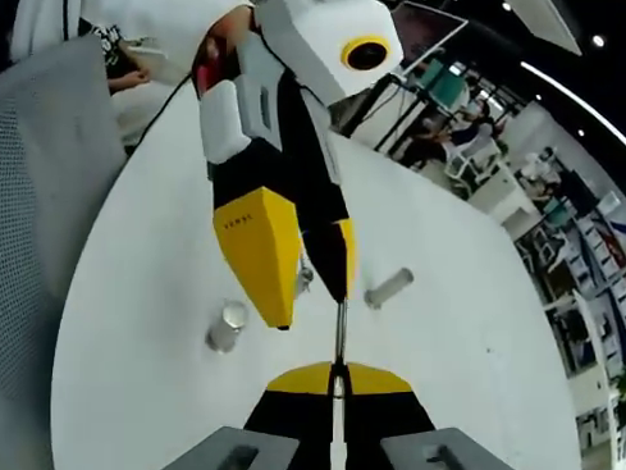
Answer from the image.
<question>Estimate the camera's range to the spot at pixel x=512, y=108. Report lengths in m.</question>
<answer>approximately 3.930 metres</answer>
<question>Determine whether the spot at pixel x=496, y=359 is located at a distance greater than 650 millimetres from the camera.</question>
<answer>no</answer>
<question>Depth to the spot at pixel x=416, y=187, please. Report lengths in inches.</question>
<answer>approximately 24.2 inches</answer>
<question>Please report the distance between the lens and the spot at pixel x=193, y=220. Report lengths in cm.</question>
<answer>approximately 26.8 centimetres</answer>
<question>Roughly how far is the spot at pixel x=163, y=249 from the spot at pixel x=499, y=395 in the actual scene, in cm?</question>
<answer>approximately 53.8 centimetres</answer>
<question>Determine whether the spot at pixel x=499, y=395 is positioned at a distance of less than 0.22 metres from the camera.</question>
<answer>no</answer>
